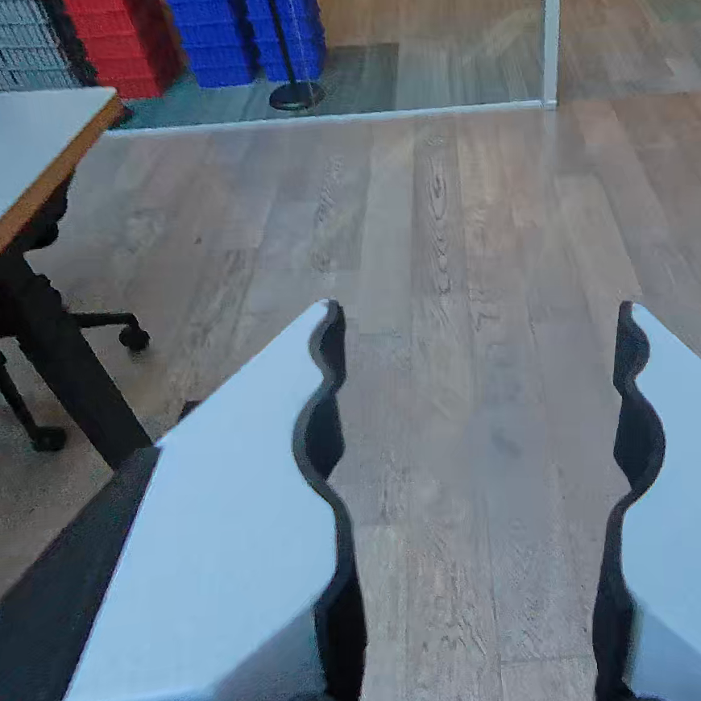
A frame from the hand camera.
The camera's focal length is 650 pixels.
Prompt: Work out how far the spot at (311, 69) is from the spot at (608, 151). Answer in m. Format: JSON
Response: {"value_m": 1.55}

Prompt: What is the depth value of the spot at (124, 379)? Answer in m. Format: JSON
Response: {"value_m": 1.88}

Prompt: Camera distance of the spot at (309, 424)? Answer in m. Format: JSON
Response: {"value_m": 0.10}

Prompt: closer to camera: the spot at (360, 318) or the spot at (608, 151)? Format: JSON
Response: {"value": "spot at (360, 318)"}

Prompt: depth from camera for the spot at (311, 69)
Answer in m. Format: JSON
Response: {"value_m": 3.22}

Prompt: Find the distance between the spot at (415, 314) and the camera. Answer in m. Format: JSON
Response: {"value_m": 1.86}

